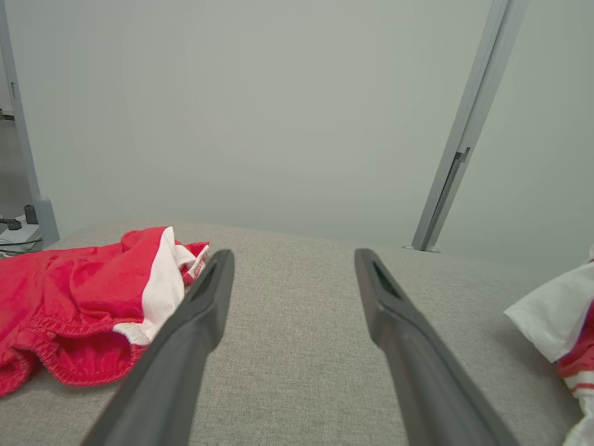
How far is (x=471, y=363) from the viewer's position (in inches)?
10.54

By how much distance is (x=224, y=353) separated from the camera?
25.1cm

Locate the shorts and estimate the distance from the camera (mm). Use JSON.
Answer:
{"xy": [30, 297], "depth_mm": 263}

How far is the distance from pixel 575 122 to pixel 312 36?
602mm

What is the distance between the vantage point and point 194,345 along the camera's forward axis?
2.98 inches

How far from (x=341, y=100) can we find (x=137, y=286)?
544mm

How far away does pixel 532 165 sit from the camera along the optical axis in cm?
69.0

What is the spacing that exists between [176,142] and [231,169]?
0.14 m

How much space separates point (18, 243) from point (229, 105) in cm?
89.8

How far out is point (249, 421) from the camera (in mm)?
206

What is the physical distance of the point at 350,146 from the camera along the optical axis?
68.3 cm

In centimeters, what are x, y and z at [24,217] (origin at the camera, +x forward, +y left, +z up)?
(109.5, 99.4, 2.1)

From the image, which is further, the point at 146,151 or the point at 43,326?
the point at 146,151

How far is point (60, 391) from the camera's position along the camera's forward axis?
0.21 meters

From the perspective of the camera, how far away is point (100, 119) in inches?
26.60

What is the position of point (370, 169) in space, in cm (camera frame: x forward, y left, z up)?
(70.5, -16.9, 12.4)

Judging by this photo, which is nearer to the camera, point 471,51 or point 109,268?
point 109,268

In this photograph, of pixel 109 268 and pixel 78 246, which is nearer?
pixel 109 268
